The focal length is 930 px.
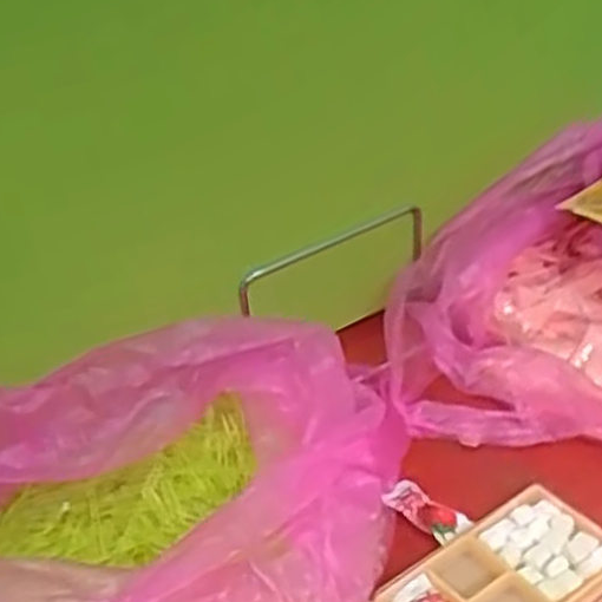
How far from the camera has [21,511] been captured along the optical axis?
54.9 cm

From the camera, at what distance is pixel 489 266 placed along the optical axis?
0.653 m

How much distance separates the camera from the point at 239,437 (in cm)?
57.7

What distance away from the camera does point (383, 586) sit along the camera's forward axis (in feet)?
1.604

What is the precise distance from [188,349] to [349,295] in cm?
15.1

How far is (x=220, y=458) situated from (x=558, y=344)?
254 millimetres

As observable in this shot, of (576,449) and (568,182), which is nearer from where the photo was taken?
(576,449)

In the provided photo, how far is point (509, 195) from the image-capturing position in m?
0.684

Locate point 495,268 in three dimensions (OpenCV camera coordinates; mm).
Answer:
(135, -22, 659)

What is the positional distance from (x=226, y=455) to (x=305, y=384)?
67mm

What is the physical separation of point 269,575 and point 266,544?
16 mm

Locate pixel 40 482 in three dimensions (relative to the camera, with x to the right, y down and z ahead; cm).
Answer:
(-15.7, 10.9, 55.2)

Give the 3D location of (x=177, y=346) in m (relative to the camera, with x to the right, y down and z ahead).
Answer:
(-0.076, 0.028, 0.571)

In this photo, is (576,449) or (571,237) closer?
(576,449)

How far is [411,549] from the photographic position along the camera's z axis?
1.706 ft

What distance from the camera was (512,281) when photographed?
675 mm

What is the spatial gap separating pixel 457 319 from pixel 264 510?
225 millimetres

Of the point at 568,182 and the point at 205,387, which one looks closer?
the point at 205,387

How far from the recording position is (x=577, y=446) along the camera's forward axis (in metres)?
0.579

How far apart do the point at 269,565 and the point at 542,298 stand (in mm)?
309

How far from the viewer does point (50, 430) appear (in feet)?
1.841
